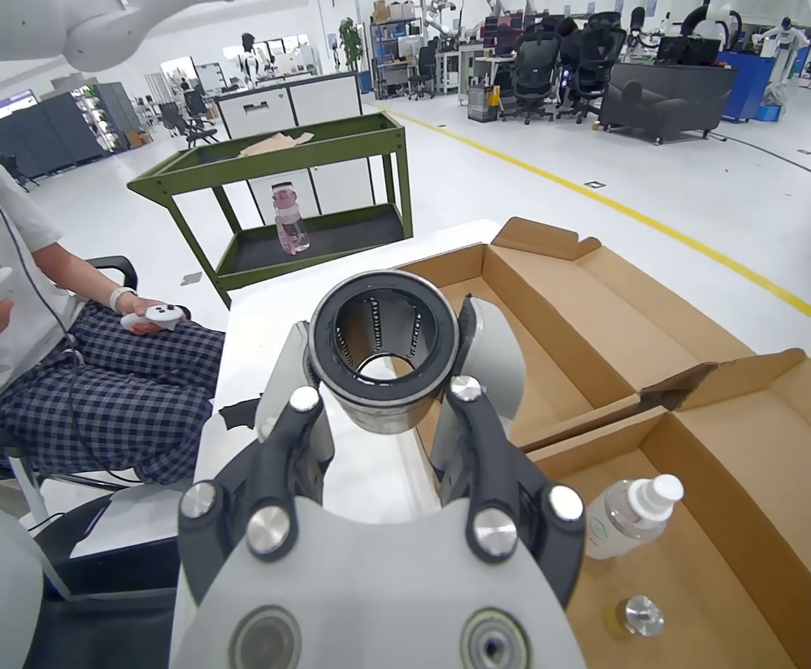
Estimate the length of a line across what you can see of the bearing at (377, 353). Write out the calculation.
Actual span ≈ 5.2 cm
Opposite edges: (330, 390), (446, 300)
Span in the image = sqrt((446 - 330)^2 + (390 - 300)^2) = 147 px
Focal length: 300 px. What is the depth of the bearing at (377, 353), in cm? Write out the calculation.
Depth = focal length * actual span / span in the image = 300 * 5.2 / 147 = 10.6 cm
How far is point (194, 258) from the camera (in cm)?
195.9
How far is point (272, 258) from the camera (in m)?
1.07
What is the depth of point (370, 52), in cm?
461.4
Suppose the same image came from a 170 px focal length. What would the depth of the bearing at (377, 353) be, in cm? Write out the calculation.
Depth = focal length * actual span / span in the image = 170 * 5.2 / 147 = 6.0 cm
